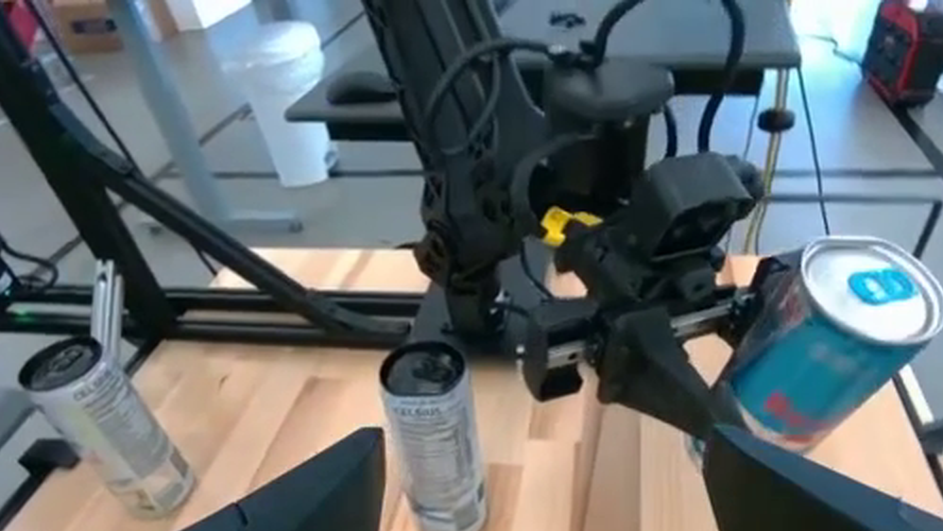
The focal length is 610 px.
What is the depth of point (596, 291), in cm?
34.0
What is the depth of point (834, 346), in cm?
21.9
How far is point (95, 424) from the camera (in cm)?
42.8
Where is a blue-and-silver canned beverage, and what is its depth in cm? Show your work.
Pixel: (853, 314)
Endpoints: (744, 418), (909, 253)
Apparent size = sqrt((909 - 744)^2 + (418 - 253)^2) = 233 px
Real size ≈ 8.9 cm
Depth = focal length * real size / apparent size = 610 * 8.9 / 233 = 23.3 cm
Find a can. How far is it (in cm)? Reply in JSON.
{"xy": [76, 384], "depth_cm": 41.1}
